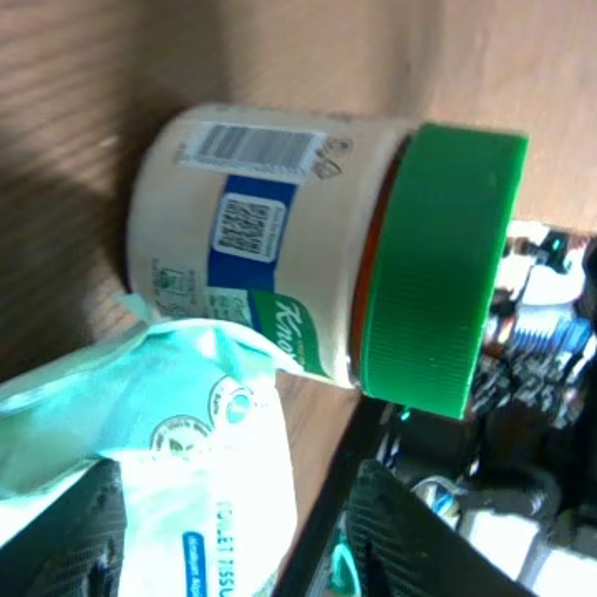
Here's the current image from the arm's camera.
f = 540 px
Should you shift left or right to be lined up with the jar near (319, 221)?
For the jar near (319, 221), it's right.
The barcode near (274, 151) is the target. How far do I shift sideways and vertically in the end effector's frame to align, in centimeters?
The gripper should go 1.0cm right and 5.0cm up.
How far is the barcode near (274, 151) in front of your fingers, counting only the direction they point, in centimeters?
4.5cm or so.
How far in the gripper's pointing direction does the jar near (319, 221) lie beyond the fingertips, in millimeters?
Something like 31mm.
